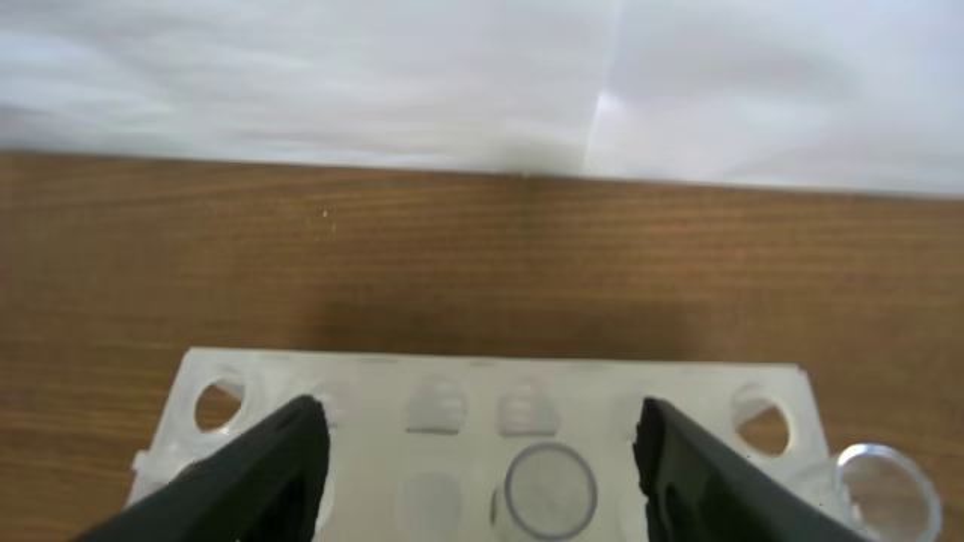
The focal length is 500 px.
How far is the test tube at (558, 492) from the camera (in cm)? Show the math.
Physical size ≈ 2.6 cm
Edge pixels: (496, 492), (597, 492)
Apparent size = 597 - 496 = 101 px
Depth = focal length · physical size / apparent size = 500 · 2.6 / 101 = 12.9 cm
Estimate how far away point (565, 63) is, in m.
0.229
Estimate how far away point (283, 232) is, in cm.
28.2
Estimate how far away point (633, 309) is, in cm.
24.8
